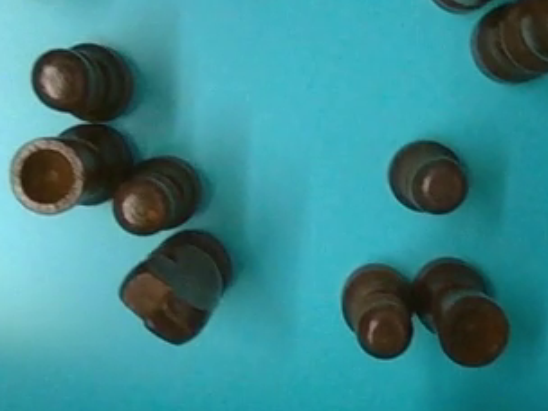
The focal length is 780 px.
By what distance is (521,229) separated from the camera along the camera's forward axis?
0.545ft

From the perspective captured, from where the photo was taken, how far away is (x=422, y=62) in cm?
16.3

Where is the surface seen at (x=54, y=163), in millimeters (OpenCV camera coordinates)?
(-38, -7, 142)

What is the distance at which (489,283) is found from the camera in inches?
6.62

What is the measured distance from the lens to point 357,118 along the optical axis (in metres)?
0.165

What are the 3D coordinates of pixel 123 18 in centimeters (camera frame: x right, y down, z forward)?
(-3.0, -3.8, 16.5)

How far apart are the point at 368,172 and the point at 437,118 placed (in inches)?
0.74

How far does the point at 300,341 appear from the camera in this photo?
17.2 cm

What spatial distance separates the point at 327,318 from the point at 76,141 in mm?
65

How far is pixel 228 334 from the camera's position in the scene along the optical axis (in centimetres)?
17.2

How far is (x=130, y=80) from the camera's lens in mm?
166

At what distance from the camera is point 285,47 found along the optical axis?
16.4cm

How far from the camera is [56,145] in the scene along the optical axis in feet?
0.457

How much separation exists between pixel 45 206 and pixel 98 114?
0.086 ft

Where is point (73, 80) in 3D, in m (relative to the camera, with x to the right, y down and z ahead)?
(-0.035, -0.022, 0.142)

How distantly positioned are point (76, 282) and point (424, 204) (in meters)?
0.079

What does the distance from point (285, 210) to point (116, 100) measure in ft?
0.136

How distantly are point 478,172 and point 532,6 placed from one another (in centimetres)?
4.5
